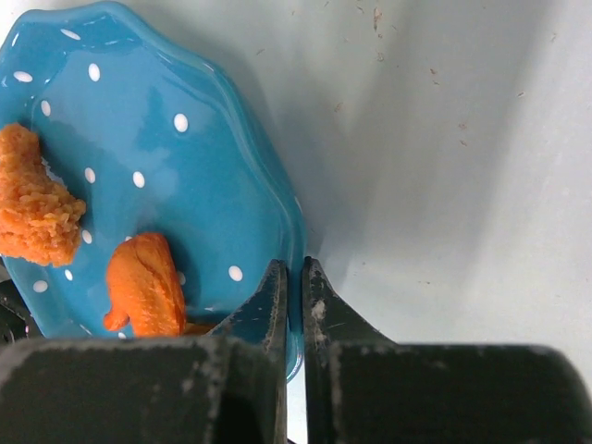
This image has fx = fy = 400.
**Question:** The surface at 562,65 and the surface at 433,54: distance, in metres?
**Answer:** Approx. 0.03 m

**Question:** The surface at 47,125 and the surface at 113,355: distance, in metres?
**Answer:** Approx. 0.20 m

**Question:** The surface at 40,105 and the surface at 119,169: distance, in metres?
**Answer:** Approx. 0.06 m

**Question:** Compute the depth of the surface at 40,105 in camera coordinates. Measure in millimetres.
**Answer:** Approx. 195 mm

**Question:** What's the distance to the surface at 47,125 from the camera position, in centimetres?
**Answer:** Approx. 20 cm

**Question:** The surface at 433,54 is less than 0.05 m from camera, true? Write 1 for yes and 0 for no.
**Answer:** 0

